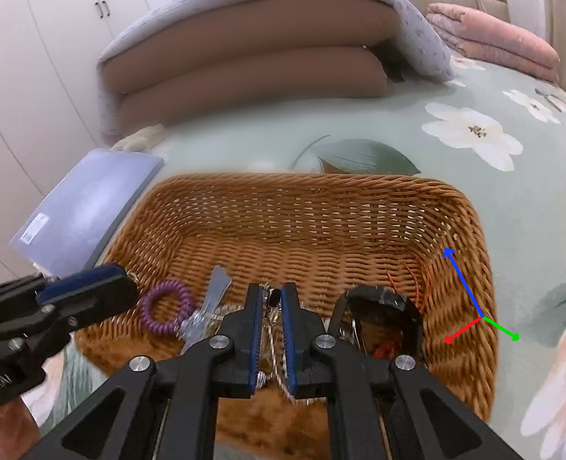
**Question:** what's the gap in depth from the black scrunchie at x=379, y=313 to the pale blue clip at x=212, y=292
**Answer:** Around 5.2 cm

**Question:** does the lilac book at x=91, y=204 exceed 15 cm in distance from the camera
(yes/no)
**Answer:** Yes

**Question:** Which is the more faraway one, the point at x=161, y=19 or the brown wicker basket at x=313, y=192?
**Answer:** The point at x=161, y=19

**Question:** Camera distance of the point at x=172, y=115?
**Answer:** Around 47.5 cm

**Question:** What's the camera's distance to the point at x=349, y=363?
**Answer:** Around 7.0 cm

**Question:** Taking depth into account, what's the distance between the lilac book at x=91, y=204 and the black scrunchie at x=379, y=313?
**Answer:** Around 39.3 cm

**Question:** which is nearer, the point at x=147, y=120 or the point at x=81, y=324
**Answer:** The point at x=81, y=324

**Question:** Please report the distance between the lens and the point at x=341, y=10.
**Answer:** Around 32.4 cm

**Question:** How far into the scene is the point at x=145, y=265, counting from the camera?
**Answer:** Around 21.5 cm

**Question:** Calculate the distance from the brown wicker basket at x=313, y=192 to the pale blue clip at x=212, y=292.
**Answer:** Around 11.0 cm

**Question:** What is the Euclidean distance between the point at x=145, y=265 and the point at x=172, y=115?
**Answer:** Around 39.5 cm

